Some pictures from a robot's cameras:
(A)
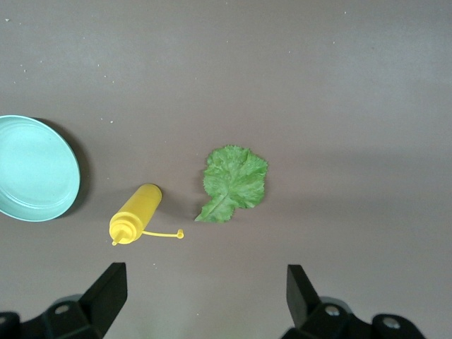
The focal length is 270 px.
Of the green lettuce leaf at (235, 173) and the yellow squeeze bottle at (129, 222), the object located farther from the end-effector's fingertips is the green lettuce leaf.
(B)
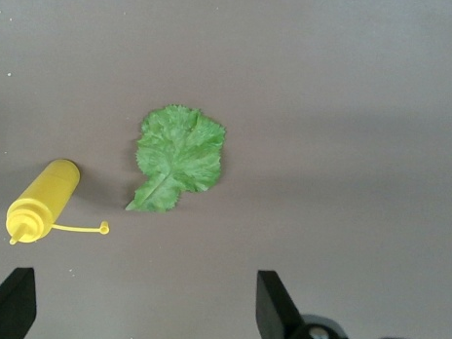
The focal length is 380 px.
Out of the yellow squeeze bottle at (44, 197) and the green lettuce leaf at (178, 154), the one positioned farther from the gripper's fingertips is the green lettuce leaf.
